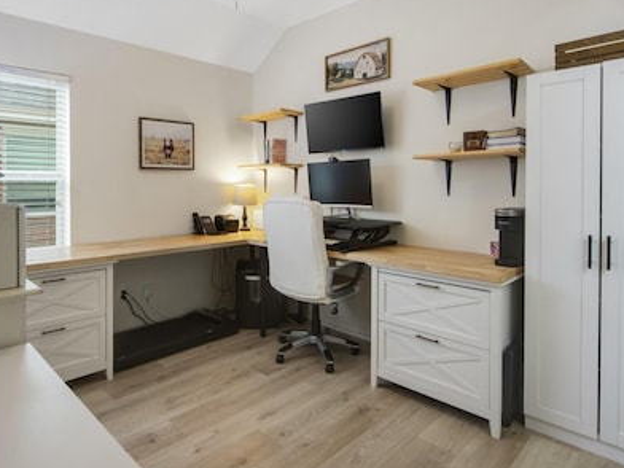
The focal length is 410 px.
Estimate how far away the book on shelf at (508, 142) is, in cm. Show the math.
Endpoints: (486, 141), (525, 140)
Actual span ≈ 23.1 cm
Apparent span = √((525 − 486)² + (141 − 140)²) = 39 px
Distance = focal length × actual span / apparent span = 410 × 23.1 / 39 = 242.8 cm
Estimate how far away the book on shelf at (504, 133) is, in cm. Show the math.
Endpoints: (487, 133), (525, 131)
Actual span ≈ 22.1 cm
Apparent span = √((525 − 487)² + (133 − 131)²) = 38 px
Distance = focal length × actual span / apparent span = 410 × 22.1 / 38 = 238.4 cm
